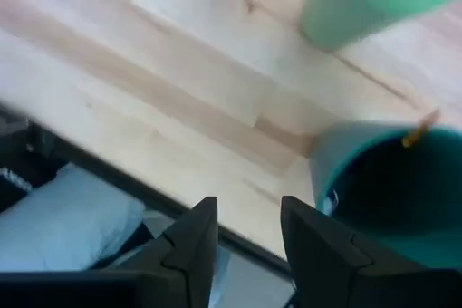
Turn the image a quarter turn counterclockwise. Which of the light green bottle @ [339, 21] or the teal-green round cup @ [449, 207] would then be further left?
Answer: the light green bottle
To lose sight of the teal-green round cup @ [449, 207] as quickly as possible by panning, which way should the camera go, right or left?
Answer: left
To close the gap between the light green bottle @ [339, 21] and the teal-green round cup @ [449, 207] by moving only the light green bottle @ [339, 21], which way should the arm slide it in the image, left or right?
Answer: right
